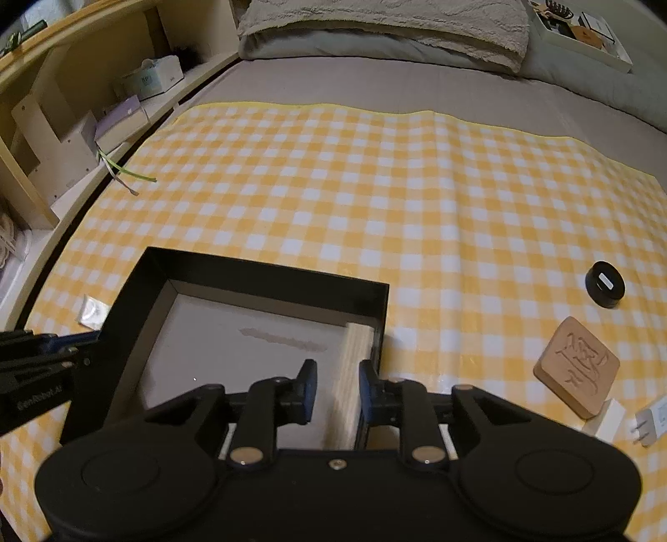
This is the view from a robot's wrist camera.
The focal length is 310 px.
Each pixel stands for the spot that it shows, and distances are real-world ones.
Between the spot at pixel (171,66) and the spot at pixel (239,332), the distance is 691 millimeters.
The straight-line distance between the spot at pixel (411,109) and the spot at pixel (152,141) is 450 millimeters.
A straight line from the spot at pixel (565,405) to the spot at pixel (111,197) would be 602 millimeters long.
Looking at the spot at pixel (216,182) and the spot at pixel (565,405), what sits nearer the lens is the spot at pixel (565,405).
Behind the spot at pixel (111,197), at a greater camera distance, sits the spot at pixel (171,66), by 153 millimeters.
